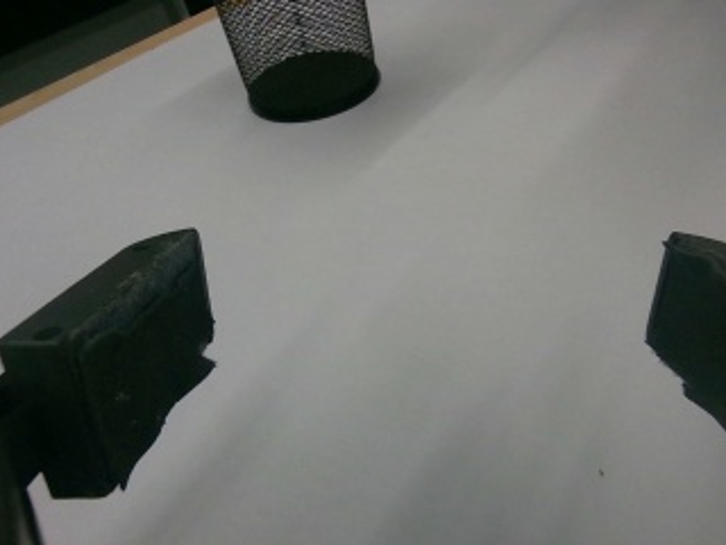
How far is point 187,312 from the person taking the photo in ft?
0.286

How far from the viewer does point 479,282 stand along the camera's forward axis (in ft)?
0.590

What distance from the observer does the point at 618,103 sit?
0.805ft

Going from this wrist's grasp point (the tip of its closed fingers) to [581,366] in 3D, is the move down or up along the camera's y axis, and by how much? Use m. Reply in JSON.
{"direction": "down", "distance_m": 0.027}

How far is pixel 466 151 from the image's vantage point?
24.0 centimetres

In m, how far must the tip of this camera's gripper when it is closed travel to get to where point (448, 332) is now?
0.060

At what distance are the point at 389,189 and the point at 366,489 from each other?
136 mm

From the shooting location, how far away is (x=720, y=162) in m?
0.201

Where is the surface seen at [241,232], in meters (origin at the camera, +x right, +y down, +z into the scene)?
(-0.054, -0.018, 0.227)

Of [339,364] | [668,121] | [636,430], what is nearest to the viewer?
[636,430]

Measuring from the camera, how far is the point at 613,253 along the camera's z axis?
177 mm

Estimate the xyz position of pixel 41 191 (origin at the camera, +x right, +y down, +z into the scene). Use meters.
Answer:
(-0.179, -0.045, 0.286)

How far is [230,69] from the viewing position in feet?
1.194

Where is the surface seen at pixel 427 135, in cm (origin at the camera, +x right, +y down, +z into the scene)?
(3.4, -7.2, 25.6)

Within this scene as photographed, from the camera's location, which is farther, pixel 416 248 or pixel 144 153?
pixel 144 153

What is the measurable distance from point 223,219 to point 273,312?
70 mm

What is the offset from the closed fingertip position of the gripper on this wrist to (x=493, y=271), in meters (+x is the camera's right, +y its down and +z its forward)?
(0.031, -0.002, 0.071)

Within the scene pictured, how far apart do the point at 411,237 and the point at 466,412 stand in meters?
0.082

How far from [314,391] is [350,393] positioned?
0.012 meters

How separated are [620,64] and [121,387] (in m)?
0.303

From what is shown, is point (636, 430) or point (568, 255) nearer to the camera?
point (636, 430)

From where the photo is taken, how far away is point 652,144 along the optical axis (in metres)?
0.217

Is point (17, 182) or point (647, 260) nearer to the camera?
point (647, 260)

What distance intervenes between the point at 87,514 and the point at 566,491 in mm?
134

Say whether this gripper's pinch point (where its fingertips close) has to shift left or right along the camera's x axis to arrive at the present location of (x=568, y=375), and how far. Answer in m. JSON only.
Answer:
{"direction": "right", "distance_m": 0.045}

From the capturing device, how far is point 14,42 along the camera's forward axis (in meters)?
1.417

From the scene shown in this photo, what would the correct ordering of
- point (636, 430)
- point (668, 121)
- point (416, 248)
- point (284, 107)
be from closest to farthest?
point (636, 430)
point (416, 248)
point (668, 121)
point (284, 107)
